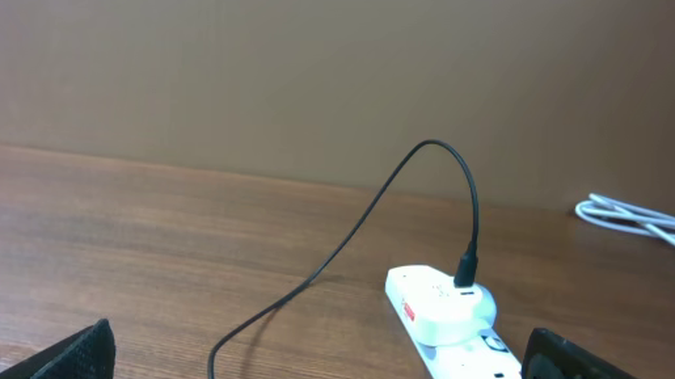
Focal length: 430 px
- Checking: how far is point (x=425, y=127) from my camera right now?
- approx. 0.592 meters
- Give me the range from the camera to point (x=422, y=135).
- approx. 0.598 meters
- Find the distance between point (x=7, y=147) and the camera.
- approx. 0.651 meters
